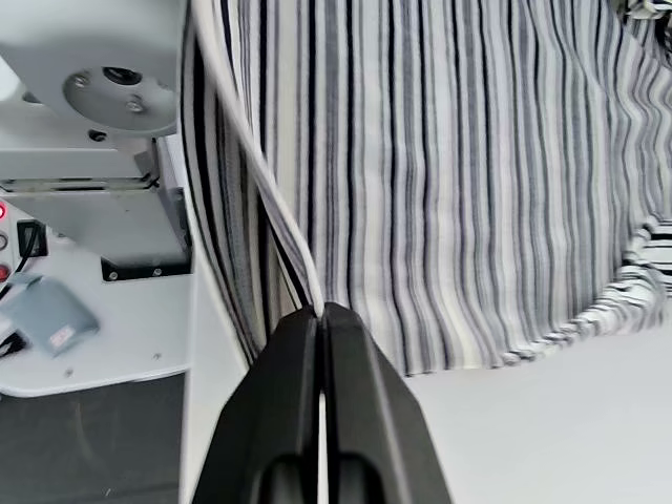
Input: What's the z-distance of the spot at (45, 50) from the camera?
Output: about 0.119 metres
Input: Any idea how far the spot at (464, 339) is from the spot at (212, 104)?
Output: about 0.140 metres
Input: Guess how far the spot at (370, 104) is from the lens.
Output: about 0.141 metres
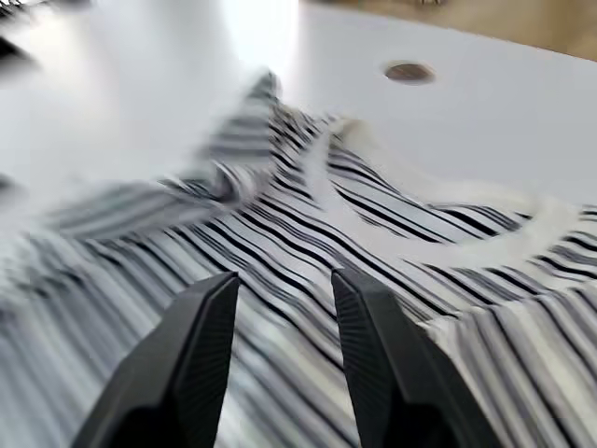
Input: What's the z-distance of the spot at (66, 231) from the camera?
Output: about 0.174 metres
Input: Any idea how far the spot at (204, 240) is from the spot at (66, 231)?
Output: about 0.086 metres
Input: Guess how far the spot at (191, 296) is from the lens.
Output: about 0.076 metres
